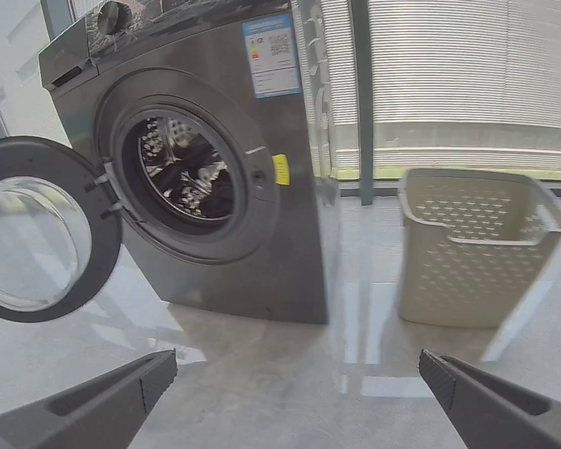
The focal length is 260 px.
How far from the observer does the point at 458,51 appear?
766mm

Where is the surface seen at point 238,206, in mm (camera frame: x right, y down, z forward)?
(-81, -36, 508)

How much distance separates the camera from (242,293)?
68.0cm

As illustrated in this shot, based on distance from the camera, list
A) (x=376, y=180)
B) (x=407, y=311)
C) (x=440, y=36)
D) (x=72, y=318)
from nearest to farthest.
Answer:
(x=407, y=311) → (x=440, y=36) → (x=72, y=318) → (x=376, y=180)

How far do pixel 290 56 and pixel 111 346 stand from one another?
0.955m

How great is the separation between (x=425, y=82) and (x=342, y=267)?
80.7 cm

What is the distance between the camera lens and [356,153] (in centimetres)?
107.9

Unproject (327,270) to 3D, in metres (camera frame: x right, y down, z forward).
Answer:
(0.105, 0.105, 0.581)

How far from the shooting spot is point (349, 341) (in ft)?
2.119

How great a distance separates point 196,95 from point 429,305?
2.230ft

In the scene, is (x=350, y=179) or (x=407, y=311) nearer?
(x=407, y=311)

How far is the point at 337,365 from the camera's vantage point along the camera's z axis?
0.599 m

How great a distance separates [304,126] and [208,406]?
662 millimetres

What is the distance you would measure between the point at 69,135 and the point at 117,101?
20.8 cm

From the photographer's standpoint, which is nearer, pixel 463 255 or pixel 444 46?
pixel 463 255

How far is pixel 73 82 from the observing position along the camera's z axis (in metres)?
0.416

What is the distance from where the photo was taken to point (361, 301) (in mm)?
741

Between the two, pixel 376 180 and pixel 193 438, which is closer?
pixel 193 438

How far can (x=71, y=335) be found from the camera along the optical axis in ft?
2.592

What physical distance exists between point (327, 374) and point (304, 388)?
0.214 ft

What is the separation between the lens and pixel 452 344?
0.561 meters

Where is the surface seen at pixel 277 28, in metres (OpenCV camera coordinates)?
(-0.006, -0.260, 0.297)

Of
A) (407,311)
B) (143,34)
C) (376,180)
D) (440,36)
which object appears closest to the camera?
(143,34)
